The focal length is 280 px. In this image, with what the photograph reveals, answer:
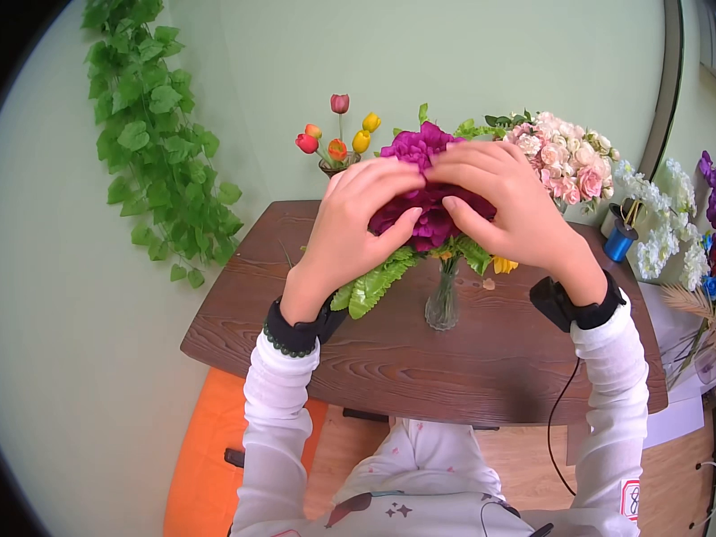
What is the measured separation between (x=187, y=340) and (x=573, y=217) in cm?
114.6

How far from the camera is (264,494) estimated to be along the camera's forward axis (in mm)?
197

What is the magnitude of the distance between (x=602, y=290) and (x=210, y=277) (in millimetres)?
970

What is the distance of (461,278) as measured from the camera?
22.68 inches

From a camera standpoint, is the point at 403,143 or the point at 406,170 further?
the point at 403,143

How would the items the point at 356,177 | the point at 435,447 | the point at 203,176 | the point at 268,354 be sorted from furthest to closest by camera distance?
the point at 203,176 > the point at 435,447 > the point at 268,354 > the point at 356,177

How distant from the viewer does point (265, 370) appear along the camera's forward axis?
0.901 feet

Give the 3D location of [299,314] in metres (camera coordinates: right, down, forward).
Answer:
(-0.056, 0.043, 0.255)

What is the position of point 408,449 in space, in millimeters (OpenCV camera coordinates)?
(107, 418, 527)

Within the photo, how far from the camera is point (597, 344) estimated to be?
17.9 centimetres

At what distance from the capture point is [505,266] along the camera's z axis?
0.901ft

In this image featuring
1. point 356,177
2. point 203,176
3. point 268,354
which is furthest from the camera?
point 203,176

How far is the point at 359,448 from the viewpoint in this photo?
101.9cm

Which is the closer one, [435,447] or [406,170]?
[406,170]

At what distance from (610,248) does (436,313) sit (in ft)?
1.979

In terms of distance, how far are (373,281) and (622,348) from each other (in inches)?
10.41

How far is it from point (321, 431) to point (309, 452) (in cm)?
11.3

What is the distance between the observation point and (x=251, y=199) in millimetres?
923

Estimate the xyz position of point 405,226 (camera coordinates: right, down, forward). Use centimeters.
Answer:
(4.1, -3.6, 23.3)

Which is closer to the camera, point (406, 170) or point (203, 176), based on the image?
point (406, 170)

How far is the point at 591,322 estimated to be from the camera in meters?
0.177

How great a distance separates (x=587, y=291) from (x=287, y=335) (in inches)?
11.07

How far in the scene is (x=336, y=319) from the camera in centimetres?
31.1
